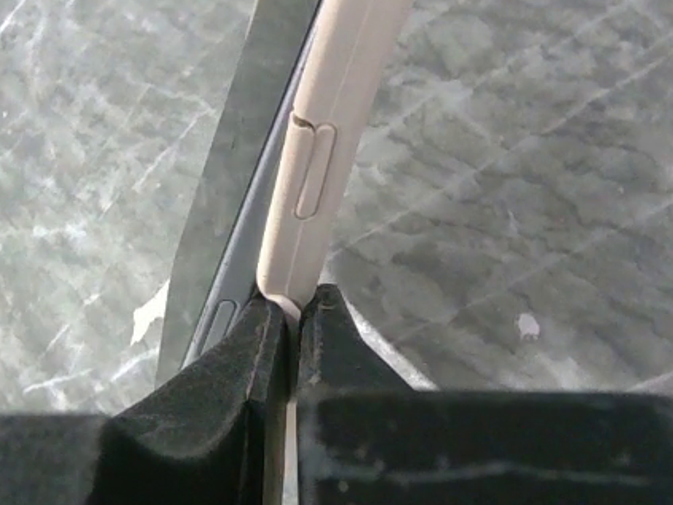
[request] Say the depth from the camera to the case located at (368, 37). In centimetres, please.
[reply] Estimated at 9.7 centimetres.
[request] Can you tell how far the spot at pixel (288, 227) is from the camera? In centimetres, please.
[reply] I'd estimate 11.7 centimetres.
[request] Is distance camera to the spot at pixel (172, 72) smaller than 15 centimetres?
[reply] Nope
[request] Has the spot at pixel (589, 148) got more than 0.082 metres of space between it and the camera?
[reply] Yep
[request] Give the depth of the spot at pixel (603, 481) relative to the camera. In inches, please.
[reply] Close to 1.3 inches.
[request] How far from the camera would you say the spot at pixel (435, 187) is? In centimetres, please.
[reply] It's 21.5 centimetres away.
